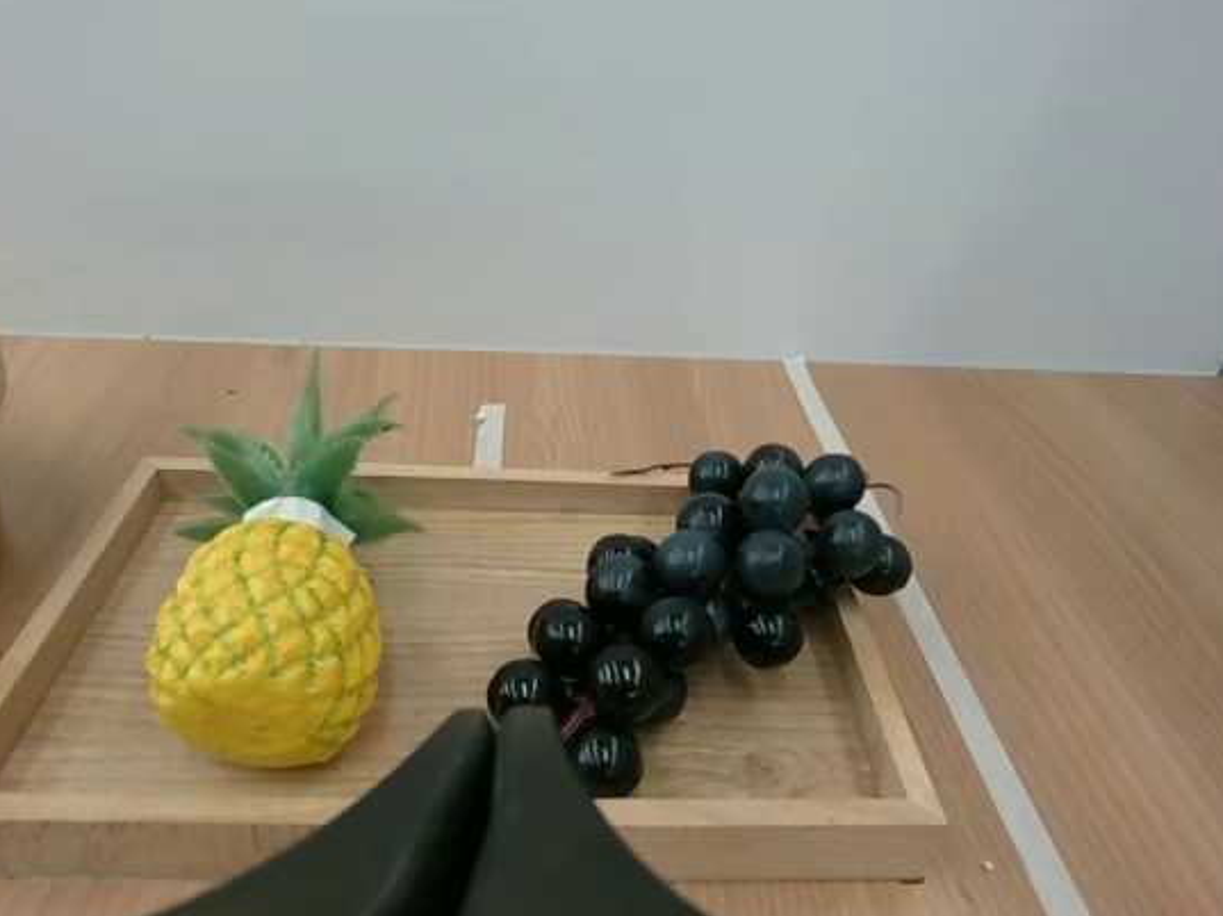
Estimate the true distance between the tray located at (301, 812) and the pineapple located at (272, 636). Answer: 4.5 cm.
What's the actual width across one of the grapes? Answer: 2.0 cm.
